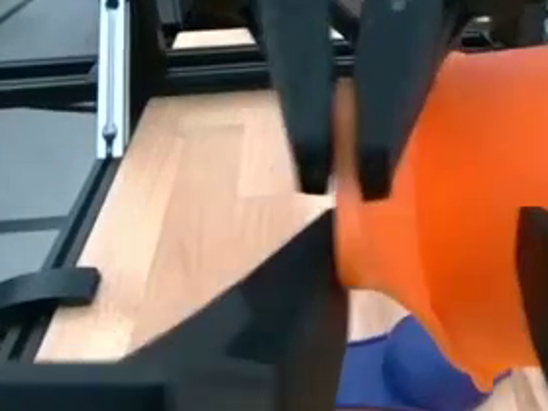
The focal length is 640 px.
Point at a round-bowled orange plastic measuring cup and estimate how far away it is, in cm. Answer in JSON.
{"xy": [545, 132], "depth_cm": 10.9}
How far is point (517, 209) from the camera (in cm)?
10.7
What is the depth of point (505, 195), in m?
0.108
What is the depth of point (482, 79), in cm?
11.5
